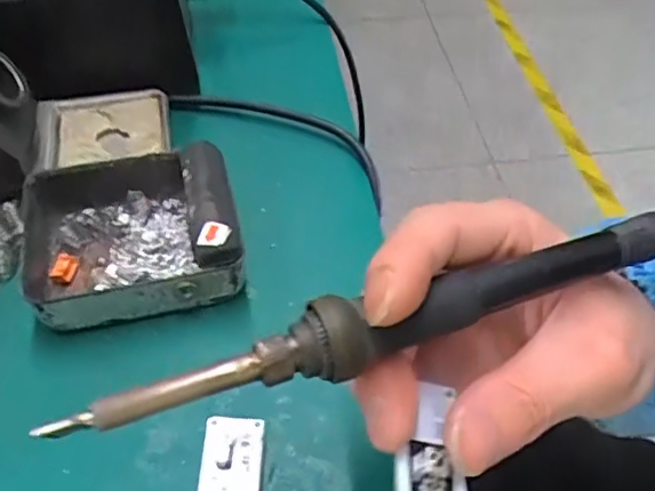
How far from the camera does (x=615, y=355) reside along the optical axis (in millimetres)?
190

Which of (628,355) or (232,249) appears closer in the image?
(628,355)

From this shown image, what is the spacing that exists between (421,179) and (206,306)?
115.8 centimetres

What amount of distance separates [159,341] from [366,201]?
129mm

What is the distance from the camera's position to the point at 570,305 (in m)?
0.202

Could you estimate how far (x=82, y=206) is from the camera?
325 mm

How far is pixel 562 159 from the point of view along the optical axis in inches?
55.05

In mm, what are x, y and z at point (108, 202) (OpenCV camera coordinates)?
(-110, -22, 326)

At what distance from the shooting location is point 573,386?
187mm

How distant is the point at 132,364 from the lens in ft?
0.910

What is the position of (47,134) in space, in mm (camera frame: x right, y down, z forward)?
(-149, -59, 345)

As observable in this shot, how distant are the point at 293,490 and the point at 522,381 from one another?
10.4 centimetres

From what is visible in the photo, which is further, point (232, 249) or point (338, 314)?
point (232, 249)

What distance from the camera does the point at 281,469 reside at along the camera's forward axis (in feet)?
0.820

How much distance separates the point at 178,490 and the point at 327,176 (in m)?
0.178

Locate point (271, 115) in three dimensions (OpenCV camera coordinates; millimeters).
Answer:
(-32, -75, 376)

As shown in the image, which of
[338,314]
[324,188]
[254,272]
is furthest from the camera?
[324,188]

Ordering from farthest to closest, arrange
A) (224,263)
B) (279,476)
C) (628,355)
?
(224,263) → (279,476) → (628,355)

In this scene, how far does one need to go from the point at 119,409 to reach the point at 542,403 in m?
0.116

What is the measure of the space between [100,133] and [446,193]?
1176 millimetres

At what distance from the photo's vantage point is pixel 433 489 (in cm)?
17.8

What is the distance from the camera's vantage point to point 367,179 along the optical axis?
0.349m
